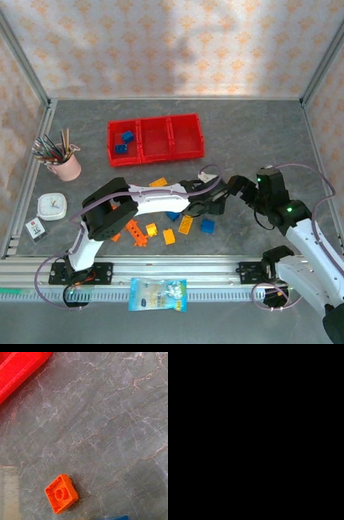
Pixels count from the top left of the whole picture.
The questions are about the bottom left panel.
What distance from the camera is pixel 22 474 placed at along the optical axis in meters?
0.331

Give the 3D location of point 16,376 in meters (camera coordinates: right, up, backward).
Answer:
(-0.075, 0.068, -0.300)

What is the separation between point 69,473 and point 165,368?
5.93 inches

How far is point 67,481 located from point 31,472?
7.3cm

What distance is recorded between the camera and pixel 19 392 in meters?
0.353

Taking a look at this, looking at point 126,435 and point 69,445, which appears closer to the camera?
point 126,435

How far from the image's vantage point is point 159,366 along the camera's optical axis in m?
0.215

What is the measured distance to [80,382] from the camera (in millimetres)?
278

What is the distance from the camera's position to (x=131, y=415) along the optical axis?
0.230 m

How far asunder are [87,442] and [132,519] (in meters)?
0.093

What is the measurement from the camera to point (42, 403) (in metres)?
0.318

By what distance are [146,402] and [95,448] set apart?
73 mm

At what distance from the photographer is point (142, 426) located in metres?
0.220

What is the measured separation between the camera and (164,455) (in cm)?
20.3

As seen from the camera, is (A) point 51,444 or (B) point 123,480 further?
(A) point 51,444

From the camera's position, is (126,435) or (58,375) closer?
(126,435)

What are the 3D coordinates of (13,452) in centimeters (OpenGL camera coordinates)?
(-9.3, -2.2, -34.9)
